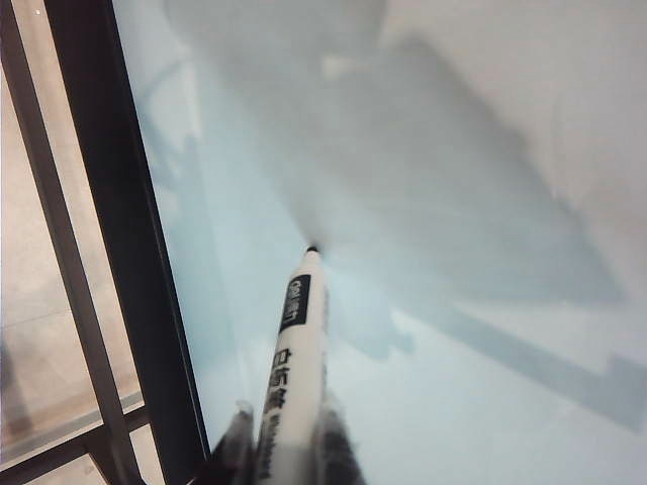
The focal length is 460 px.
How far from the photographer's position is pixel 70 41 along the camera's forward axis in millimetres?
283

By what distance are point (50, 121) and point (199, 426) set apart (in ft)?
2.227

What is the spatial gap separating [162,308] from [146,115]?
133mm

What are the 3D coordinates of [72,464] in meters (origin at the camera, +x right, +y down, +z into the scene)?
(-0.450, 0.391, 0.806)

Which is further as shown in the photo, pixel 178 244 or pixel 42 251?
pixel 42 251

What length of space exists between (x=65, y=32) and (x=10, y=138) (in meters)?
0.635

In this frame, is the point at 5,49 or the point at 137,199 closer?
the point at 137,199

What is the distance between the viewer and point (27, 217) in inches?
31.89

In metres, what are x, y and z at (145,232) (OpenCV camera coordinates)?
(-0.128, -0.006, 0.321)

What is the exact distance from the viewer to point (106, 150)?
11.90 inches

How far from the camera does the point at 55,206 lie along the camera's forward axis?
2.266 ft

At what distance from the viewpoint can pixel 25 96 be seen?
2.232 ft

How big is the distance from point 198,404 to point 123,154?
0.191 meters

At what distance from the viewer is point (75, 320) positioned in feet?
2.264

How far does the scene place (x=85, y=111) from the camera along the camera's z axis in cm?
29.2

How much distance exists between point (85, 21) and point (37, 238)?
66.2 cm

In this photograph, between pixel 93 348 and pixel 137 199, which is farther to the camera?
pixel 93 348

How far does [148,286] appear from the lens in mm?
323

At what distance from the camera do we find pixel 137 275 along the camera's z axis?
1.046ft

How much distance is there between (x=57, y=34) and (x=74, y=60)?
16mm

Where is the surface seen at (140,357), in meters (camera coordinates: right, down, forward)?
(-0.133, 0.082, 0.324)
